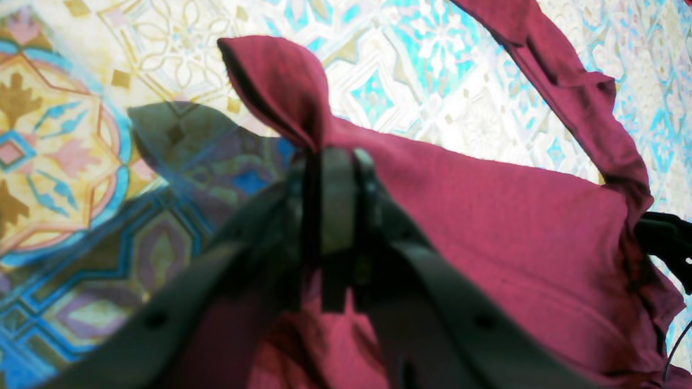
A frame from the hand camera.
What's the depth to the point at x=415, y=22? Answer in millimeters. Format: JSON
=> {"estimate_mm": 281}
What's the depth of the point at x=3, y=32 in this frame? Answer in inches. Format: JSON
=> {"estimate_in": 5.7}
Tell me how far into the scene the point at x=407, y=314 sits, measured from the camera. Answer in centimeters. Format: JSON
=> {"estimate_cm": 7.8}
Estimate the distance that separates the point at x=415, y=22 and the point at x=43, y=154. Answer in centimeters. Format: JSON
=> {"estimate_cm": 24.3}
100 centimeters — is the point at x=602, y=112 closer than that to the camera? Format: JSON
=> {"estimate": true}
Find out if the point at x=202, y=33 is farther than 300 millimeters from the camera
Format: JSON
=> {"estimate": false}
